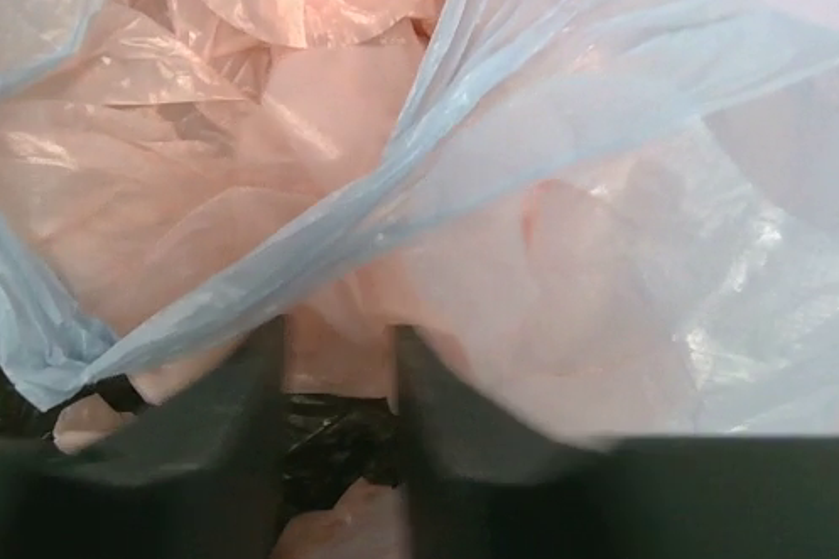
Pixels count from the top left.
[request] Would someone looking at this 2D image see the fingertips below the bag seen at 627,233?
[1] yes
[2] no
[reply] 1
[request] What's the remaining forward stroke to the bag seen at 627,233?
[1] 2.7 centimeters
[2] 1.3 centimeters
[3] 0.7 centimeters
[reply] 1
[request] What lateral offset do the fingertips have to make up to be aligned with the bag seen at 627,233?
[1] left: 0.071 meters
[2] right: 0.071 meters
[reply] 2
